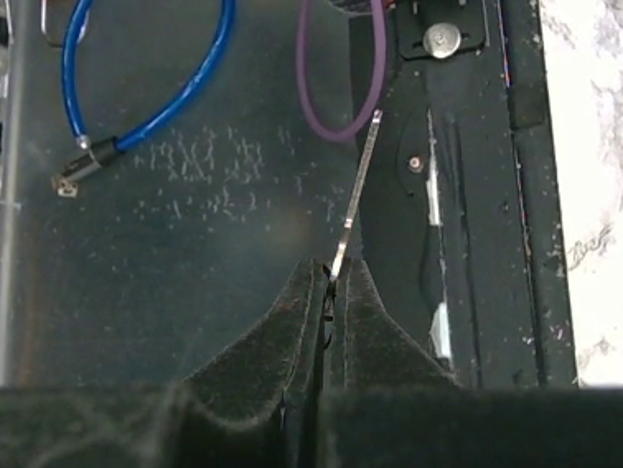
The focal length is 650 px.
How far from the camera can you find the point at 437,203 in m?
0.485

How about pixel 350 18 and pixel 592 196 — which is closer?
pixel 592 196

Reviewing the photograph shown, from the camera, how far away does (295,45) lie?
1.812ft

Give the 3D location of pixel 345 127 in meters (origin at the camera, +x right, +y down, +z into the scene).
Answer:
(0.028, -0.087, 0.524)

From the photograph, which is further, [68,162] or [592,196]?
[68,162]

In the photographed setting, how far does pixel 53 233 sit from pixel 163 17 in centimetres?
23.0

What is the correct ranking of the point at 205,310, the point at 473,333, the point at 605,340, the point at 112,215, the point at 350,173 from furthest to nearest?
the point at 112,215, the point at 205,310, the point at 350,173, the point at 473,333, the point at 605,340

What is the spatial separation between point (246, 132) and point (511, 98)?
0.738 ft

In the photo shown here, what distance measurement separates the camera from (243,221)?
1.814 ft

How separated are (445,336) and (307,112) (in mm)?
211

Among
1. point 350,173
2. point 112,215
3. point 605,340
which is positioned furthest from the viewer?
point 112,215

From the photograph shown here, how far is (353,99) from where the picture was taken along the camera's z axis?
52.4 centimetres

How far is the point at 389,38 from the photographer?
517 mm

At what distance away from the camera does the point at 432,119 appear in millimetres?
495

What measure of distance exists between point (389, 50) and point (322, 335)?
0.454m

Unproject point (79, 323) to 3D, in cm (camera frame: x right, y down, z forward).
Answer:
(-20.8, 8.0, 61.0)

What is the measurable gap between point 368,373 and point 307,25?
508 millimetres

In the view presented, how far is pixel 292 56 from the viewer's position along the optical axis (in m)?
0.552

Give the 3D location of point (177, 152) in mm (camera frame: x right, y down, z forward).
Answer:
(-120, -74, 589)

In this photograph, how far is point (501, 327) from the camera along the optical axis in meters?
0.460

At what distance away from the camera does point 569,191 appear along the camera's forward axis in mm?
448

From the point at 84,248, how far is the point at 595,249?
444mm

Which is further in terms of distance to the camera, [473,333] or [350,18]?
[350,18]
